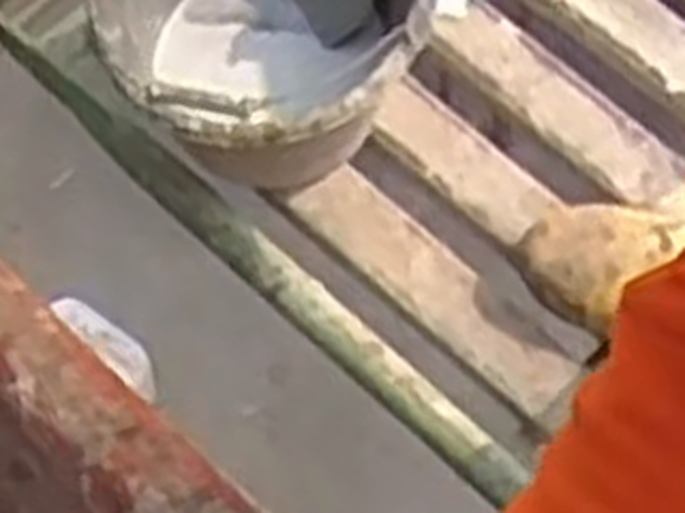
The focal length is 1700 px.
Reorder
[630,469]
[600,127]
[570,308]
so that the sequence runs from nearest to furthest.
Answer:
[630,469], [570,308], [600,127]

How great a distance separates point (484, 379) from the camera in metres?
1.45

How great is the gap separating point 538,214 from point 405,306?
0.16 meters

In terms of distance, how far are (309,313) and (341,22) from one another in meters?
0.27

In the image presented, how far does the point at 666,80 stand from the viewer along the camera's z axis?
1.61m

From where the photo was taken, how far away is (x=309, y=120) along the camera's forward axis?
1.33 meters

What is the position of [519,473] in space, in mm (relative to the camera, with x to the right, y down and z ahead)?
(151, 186, 1452)

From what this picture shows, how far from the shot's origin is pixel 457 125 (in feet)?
5.17

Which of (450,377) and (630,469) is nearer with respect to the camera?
(630,469)

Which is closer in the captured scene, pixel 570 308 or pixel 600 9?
pixel 570 308

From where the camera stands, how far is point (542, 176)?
5.101 ft

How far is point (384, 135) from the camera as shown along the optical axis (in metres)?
1.56

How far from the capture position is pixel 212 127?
1.31 meters

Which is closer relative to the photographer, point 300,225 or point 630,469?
point 630,469

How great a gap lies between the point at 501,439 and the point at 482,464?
1.09 inches

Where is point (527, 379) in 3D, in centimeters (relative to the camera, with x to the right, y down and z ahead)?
(15.9, 10.6, 145.8)

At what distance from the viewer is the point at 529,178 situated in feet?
5.09

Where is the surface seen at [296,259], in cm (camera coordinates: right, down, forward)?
(-4.0, 0.3, 148.1)

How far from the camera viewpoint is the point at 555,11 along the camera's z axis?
163.4 centimetres

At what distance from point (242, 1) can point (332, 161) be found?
0.17 metres

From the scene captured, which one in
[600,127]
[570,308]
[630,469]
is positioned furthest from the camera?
[600,127]

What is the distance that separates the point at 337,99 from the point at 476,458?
337mm

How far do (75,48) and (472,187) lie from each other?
1.295 ft
